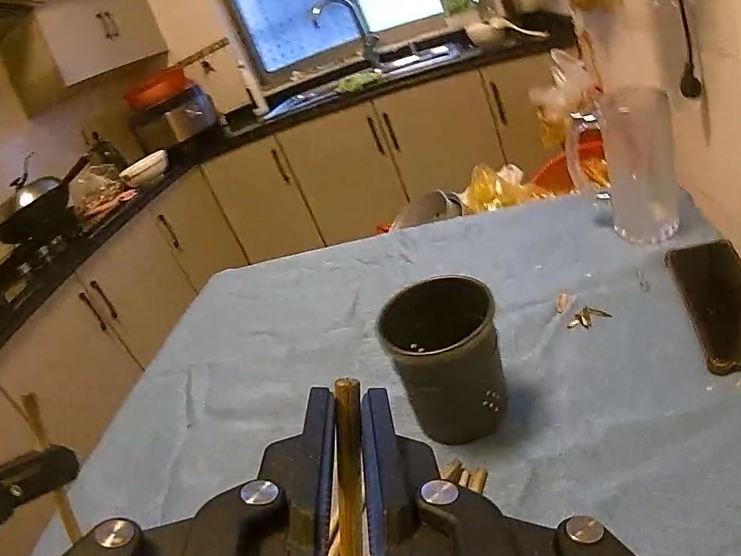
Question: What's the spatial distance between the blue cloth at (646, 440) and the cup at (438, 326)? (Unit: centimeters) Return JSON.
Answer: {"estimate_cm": 17.5}

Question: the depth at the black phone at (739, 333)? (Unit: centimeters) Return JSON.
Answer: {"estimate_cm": 27.4}

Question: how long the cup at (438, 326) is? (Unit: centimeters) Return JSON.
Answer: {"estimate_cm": 12.3}

